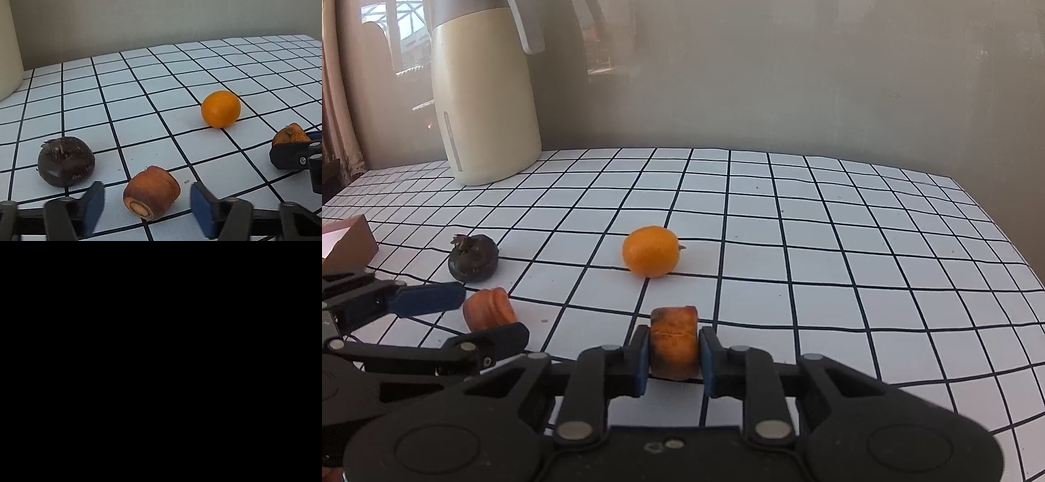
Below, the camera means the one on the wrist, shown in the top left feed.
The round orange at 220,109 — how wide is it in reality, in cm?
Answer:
I'd put it at 3.7 centimeters.
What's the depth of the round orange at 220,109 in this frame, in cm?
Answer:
It's roughly 22.1 centimeters from the lens.
